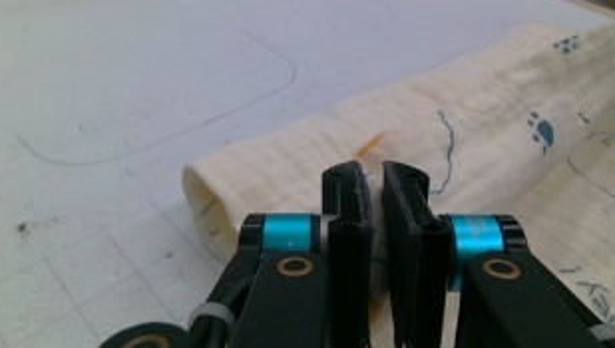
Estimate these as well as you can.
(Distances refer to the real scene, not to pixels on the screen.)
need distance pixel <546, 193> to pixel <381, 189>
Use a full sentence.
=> A straight line from pixel <546, 193> to pixel <381, 189> would be 5.4 inches long.
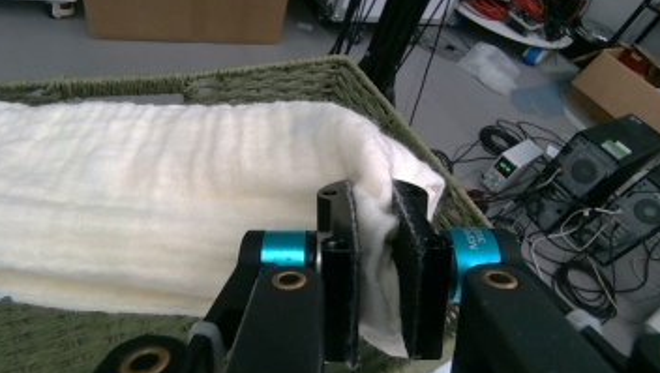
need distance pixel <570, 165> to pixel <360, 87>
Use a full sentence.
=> A straight line from pixel <570, 165> to pixel <360, 87> would be 49.5 inches long.
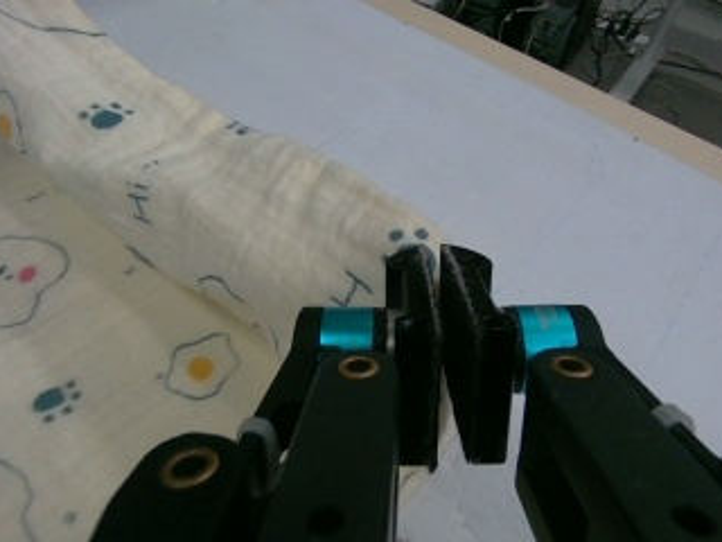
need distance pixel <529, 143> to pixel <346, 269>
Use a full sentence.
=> A straight line from pixel <529, 143> to pixel <346, 269> would be 9.2 inches long.
